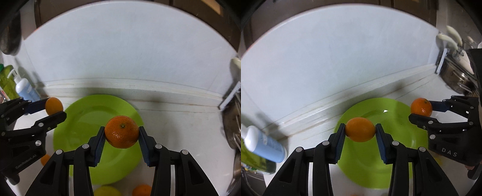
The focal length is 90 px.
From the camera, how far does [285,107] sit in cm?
16.1

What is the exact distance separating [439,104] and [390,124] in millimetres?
127

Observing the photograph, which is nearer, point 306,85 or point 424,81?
point 306,85

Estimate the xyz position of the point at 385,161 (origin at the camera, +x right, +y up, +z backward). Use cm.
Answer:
(2.0, -4.7, -6.2)

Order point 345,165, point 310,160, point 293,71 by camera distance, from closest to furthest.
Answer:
point 310,160 → point 293,71 → point 345,165

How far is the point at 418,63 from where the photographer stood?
0.280 metres

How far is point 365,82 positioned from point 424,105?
14.9 cm

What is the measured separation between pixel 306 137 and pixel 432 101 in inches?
12.27

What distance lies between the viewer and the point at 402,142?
0.184 metres

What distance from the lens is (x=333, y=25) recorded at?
105 mm

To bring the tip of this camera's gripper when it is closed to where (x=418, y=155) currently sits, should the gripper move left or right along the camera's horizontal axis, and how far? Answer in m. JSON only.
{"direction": "right", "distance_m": 0.048}

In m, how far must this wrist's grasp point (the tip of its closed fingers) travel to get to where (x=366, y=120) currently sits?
0.028

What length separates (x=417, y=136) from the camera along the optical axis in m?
0.181

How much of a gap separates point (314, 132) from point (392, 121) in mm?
206

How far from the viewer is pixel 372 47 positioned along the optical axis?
16.8cm

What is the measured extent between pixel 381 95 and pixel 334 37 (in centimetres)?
20.4

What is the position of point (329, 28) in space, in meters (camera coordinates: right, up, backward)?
(-0.050, 0.118, -0.106)

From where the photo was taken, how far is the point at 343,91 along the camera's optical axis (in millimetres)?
219

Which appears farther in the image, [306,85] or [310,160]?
[306,85]

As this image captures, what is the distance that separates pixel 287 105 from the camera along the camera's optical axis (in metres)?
0.161

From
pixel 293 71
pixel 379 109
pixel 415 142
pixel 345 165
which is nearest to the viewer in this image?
pixel 293 71

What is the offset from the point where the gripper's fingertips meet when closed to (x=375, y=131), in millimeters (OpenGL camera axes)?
(18, 0, 23)

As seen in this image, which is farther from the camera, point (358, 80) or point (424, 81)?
point (424, 81)

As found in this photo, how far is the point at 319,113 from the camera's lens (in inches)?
8.28

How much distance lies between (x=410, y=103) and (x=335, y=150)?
26.4cm

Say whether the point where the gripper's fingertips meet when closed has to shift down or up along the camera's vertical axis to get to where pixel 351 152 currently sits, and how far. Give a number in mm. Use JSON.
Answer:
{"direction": "down", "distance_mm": 69}

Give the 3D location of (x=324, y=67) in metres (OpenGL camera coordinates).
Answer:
(-0.067, 0.065, -0.154)
